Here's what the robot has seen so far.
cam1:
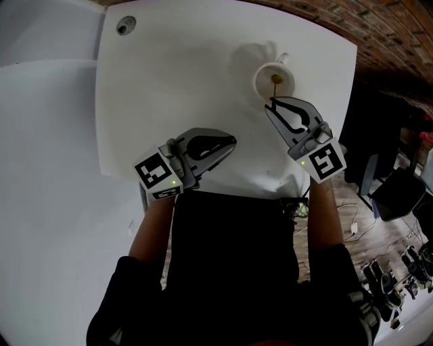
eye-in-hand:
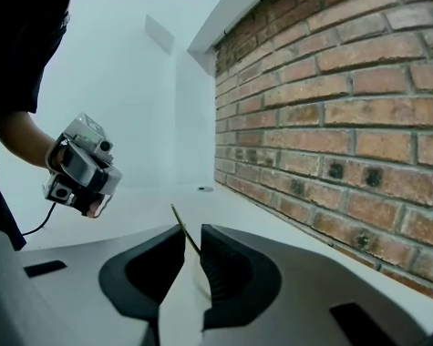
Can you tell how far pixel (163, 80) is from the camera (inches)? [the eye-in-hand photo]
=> roughly 24.3 inches
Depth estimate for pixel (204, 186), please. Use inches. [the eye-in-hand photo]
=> roughly 24.4 inches
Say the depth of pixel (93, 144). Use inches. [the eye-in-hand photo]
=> roughly 6.6 inches
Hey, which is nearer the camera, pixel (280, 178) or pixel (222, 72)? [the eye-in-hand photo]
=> pixel (280, 178)
